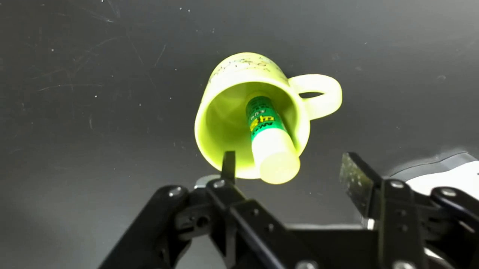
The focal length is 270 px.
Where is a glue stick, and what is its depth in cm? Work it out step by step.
Position in the image: (275, 155)
Edge pixels: (251, 145), (286, 130)
Apparent size = √((286 - 251)² + (145 - 130)²) = 38 px
Real size ≈ 2.9 cm
Depth = focal length · real size / apparent size = 270 · 2.9 / 38 = 20.6 cm
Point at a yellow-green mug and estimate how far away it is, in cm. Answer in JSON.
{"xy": [247, 73], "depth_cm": 20.1}
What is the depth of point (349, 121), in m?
0.31
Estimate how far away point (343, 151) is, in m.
0.33
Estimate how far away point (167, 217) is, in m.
0.10
